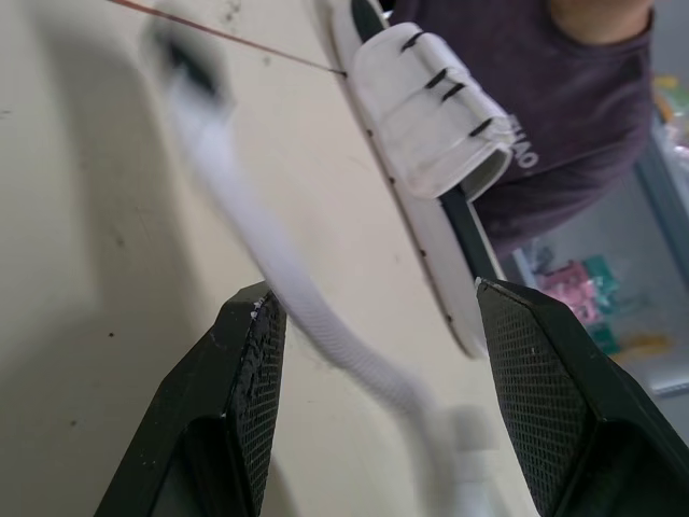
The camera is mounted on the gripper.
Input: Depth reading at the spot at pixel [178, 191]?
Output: around 12.2 centimeters
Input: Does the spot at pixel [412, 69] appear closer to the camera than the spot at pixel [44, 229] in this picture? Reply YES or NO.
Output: NO
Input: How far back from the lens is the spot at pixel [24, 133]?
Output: around 9.2 centimeters
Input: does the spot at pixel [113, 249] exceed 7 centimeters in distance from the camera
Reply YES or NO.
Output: YES
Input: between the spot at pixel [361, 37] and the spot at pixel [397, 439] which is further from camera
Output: the spot at pixel [361, 37]
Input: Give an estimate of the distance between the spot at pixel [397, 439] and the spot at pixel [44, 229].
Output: around 14.0 centimeters
